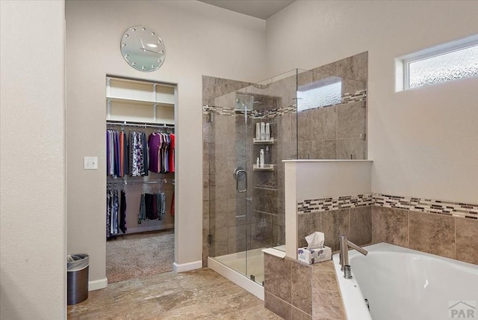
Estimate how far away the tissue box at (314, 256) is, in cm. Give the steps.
Endpoints: (297, 256), (331, 254)
Physical size ~ 24.8 cm
Size in pixels = sqrt((331 - 297)**2 + (256 - 254)**2) = 34 px
Focal length ~ 300 px
Depth = focal length * physical size / size in pixels = 300 * 24.8 / 34 = 218.8 cm
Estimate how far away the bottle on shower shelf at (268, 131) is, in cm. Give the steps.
Endpoints: (267, 122), (268, 140)
Physical size ~ 18.6 cm
Size in pixels = sqrt((268 - 267)**2 + (140 - 122)**2) = 18 px
Depth = focal length * physical size / size in pixels = 300 * 18.6 / 18 = 310.0 cm
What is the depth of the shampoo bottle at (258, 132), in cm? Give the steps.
Endpoints: (258, 122), (257, 140)
Physical size ~ 19.5 cm
Size in pixels = sqrt((258 - 257)**2 + (140 - 122)**2) = 18 px
Depth = focal length * physical size / size in pixels = 300 * 19.5 / 18 = 325.0 cm
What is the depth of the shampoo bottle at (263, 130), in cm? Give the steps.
Endpoints: (262, 121), (263, 140)
Physical size ~ 20.3 cm
Size in pixels = sqrt((263 - 262)**2 + (140 - 121)**2) = 19 px
Depth = focal length * physical size / size in pixels = 300 * 20.3 / 19 = 320.5 cm
